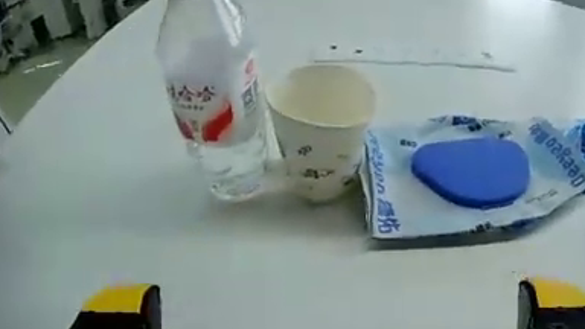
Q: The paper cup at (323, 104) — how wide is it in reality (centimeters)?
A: I'd put it at 5.8 centimeters.
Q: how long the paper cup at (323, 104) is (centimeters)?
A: I'd say 9.1 centimeters.
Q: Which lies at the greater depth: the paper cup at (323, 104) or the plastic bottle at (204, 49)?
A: I think the paper cup.
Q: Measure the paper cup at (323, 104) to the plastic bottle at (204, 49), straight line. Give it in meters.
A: approx 0.087 meters
